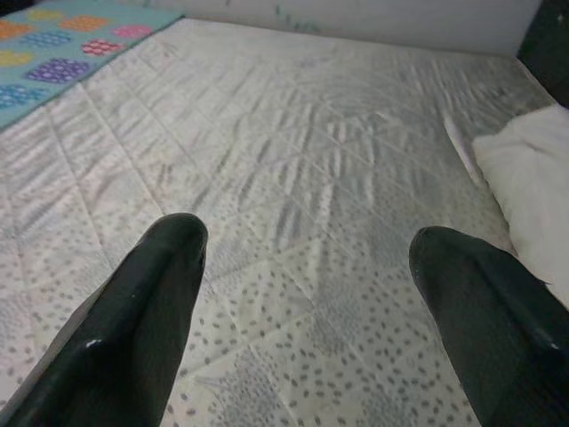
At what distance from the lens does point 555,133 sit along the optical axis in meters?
0.58

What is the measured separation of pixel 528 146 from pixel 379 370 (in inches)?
17.77

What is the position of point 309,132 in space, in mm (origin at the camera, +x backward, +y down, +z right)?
(-782, -173, 50)

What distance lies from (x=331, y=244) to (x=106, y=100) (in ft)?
2.13

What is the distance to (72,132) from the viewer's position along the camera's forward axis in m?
0.73

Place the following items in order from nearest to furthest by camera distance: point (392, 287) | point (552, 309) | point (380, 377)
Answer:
point (552, 309)
point (380, 377)
point (392, 287)

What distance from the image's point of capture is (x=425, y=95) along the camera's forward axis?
0.97 meters

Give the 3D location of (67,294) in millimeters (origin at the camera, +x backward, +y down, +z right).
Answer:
(-450, 101, -275)

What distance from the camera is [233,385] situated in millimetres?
381

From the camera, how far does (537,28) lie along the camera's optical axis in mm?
1135

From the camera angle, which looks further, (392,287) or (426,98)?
(426,98)

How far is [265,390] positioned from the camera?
380mm

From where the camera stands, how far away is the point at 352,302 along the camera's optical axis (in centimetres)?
46.8

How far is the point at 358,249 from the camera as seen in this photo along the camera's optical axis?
21.25 inches

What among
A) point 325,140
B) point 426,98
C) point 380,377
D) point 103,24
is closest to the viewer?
point 380,377

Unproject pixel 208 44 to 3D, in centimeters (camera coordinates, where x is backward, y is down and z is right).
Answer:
(-116.2, -54.3, -25.2)

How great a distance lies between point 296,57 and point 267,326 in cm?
93.0

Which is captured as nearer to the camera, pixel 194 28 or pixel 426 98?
pixel 426 98

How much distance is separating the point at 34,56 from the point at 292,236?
96.2cm

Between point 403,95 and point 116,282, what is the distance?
3.333ft

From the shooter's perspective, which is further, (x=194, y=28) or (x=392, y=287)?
(x=194, y=28)

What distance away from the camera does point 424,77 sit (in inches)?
42.13

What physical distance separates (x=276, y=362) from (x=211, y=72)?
0.84 m
